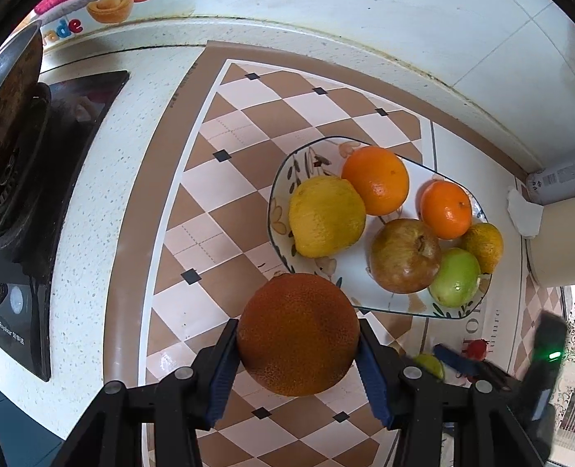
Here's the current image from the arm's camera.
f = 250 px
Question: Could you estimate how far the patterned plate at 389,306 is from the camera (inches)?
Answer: 8.2 inches

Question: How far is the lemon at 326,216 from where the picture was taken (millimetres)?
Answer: 173 millimetres

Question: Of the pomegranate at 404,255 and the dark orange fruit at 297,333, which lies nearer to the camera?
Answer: the dark orange fruit

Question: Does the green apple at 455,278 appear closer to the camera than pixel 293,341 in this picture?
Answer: no

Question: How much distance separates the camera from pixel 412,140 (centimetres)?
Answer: 28.2 centimetres

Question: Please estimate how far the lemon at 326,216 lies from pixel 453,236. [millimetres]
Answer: 152 millimetres

